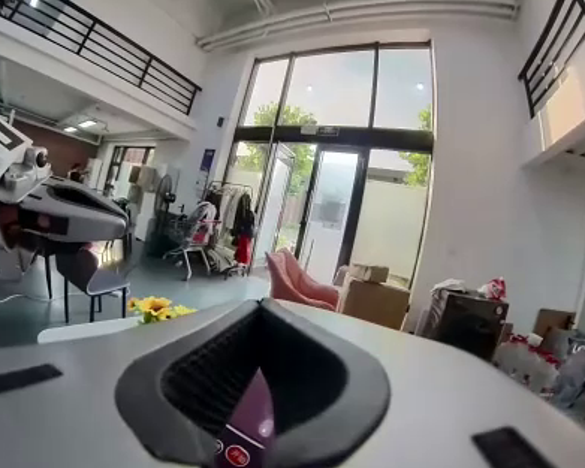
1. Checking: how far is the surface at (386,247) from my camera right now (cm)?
~316.6 cm
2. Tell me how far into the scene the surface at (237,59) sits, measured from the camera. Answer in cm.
~388.2 cm
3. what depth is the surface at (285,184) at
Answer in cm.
~412.2 cm
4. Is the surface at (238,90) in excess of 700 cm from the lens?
no
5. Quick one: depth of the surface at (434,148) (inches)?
~105.1 in
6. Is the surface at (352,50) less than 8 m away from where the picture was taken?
yes
